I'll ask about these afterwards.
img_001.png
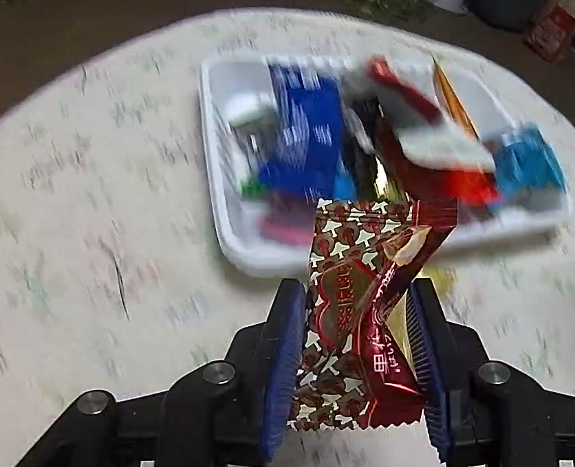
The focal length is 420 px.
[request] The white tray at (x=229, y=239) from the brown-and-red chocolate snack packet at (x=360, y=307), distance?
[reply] ~14.6 cm
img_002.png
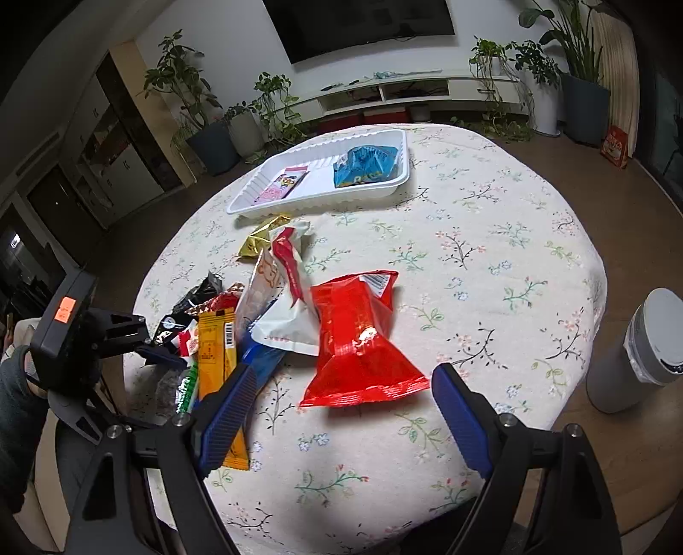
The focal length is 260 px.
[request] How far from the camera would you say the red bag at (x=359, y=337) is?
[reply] ~15.9 cm
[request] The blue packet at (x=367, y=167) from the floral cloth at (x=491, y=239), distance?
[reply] ~18.1 cm
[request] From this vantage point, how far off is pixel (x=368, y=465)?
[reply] ~14.4 cm
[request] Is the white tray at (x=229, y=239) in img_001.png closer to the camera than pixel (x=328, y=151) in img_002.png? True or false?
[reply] True
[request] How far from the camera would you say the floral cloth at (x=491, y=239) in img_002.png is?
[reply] ~22.5 cm
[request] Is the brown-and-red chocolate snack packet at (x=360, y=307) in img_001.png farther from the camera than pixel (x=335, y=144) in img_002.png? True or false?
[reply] False
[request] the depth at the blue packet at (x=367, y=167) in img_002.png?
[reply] ~31.0 cm
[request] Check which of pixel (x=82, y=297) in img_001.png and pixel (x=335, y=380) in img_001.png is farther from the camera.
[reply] Pixel (x=82, y=297) in img_001.png
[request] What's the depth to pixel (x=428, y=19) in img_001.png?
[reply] ~196.1 cm
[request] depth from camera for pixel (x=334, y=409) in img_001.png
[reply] ~11.1 cm
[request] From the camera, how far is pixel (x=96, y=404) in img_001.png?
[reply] ~7.1 cm
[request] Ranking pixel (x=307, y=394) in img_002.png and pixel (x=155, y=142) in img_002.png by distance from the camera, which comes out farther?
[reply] Pixel (x=155, y=142) in img_002.png
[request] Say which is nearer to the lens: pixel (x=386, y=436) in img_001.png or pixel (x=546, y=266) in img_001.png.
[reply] Pixel (x=386, y=436) in img_001.png
